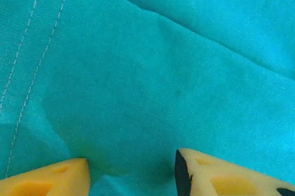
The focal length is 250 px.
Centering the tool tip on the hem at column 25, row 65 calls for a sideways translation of 0.034 m to the left.
